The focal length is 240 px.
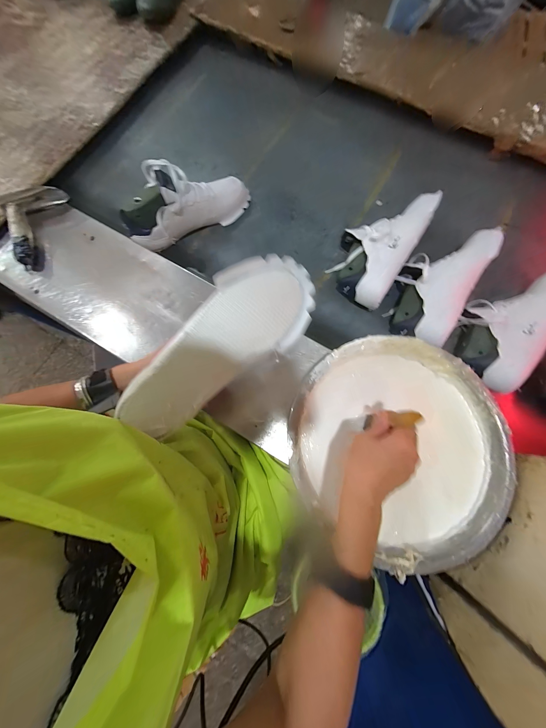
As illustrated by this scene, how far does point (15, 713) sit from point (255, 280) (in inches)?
13.14

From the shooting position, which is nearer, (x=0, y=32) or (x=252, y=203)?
(x=252, y=203)

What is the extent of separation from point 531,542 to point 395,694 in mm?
680

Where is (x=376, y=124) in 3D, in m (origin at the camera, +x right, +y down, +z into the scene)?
(0.289, -0.668, 0.654)

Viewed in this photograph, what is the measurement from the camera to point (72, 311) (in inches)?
20.21

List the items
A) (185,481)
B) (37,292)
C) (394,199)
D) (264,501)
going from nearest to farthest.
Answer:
(185,481), (264,501), (37,292), (394,199)

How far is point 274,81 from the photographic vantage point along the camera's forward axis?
681mm

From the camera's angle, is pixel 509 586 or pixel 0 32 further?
pixel 0 32

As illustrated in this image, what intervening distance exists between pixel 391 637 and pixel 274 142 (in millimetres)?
1517

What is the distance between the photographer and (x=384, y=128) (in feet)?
2.126

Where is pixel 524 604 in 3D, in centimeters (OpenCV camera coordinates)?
(29.8, 28.5, 27.8)

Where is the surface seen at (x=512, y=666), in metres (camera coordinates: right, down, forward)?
(0.264, 0.333, 0.259)

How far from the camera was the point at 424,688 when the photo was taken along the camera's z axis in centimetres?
57.5

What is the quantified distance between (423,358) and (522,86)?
817 millimetres

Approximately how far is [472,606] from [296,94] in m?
1.173

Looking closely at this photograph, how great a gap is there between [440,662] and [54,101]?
5.930 ft

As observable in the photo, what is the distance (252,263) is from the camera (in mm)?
290

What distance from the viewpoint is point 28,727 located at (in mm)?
99

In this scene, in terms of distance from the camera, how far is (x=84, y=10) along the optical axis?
0.725 meters

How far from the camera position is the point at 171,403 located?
29.1 centimetres

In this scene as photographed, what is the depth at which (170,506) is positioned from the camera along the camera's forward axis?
0.189 meters

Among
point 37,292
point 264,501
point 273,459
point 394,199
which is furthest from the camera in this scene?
point 394,199

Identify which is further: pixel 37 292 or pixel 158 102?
pixel 158 102
